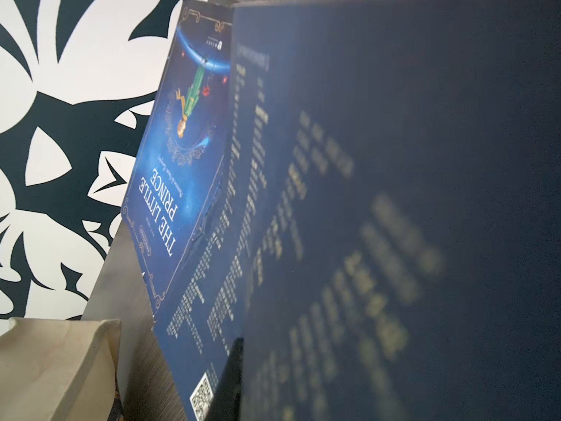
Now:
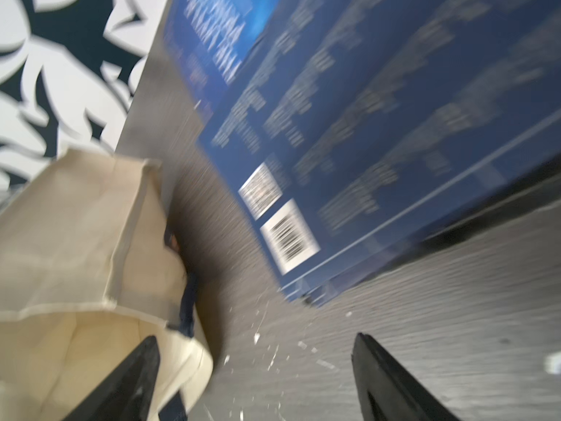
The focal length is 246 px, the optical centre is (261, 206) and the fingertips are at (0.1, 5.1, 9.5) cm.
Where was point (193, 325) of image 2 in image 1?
out of view
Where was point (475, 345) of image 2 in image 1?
out of view
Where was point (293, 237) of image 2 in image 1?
out of view
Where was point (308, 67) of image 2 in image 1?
[229, 272]
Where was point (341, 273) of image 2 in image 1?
out of view
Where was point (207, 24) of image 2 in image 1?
[152, 202]
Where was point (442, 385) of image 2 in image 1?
out of view
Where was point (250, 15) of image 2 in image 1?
[181, 200]
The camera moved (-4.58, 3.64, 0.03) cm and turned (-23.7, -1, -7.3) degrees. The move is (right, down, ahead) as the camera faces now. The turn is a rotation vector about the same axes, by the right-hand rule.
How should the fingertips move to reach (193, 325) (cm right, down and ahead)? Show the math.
Match in image 1: out of view, so can't triangulate
Estimated depth ≈ 26.2 cm
Right of the camera ≈ -7.2 cm
Down from the camera ≈ 11.8 cm
Offset = (right, down, depth) − fingertips = (-7.2, 11.8, 26.2) − (0.1, 5.1, 9.5) = (-7.3, 6.7, 16.7) cm
Between the fingers? no
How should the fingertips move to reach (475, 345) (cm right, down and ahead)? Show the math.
Match in image 1: out of view, so can't triangulate
Estimated depth ≈ 13.8 cm
Right of the camera ≈ 12.1 cm
Down from the camera ≈ 7.3 cm
Offset = (right, down, depth) − fingertips = (12.1, 7.3, 13.8) − (0.1, 5.1, 9.5) = (12.0, 2.2, 4.3) cm
Between the fingers? no
